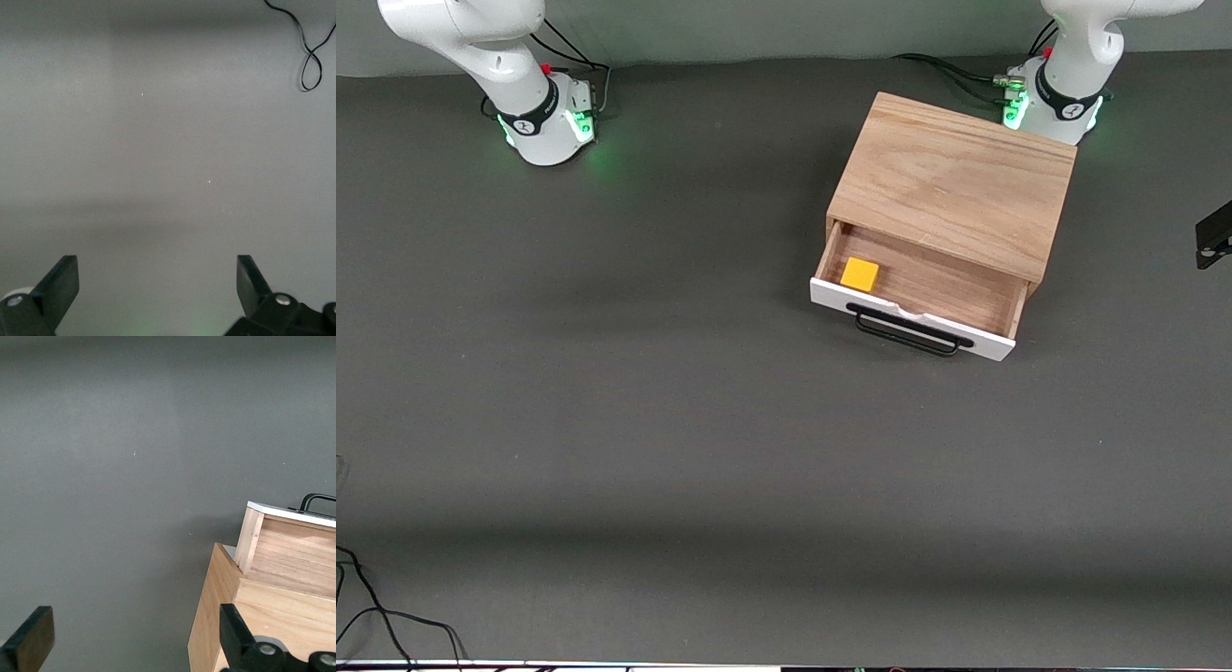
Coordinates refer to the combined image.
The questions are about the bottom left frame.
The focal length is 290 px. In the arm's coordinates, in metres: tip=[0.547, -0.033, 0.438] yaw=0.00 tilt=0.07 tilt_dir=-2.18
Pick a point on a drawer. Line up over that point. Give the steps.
Drawer: at (308, 556)
Spot straight below the gripper: (159, 514)
Offset right in the picture: about 0.255 m
Offset up in the picture: about -0.058 m
Picture right, in the arm's axes = (cos(yaw), sin(yaw)) = (cos(0.00), sin(0.00)) = (1.000, 0.000)
Picture up, in the arm's axes = (-sin(yaw), cos(yaw)) = (0.000, 1.000)
Move = offset right * picture right + offset up * picture up = 0.255 * (1.000, 0.000) + (-0.058) * (0.000, 1.000) = (0.255, -0.058) m
Goal = tip + move = (0.547, -0.033) + (0.255, -0.058) = (0.802, -0.091) m
Length of the move = sqrt(0.255^2 + (-0.058)^2) = 0.262 m
Lined up already (within 0.02 m)? 0.262 >= 0.02, so no
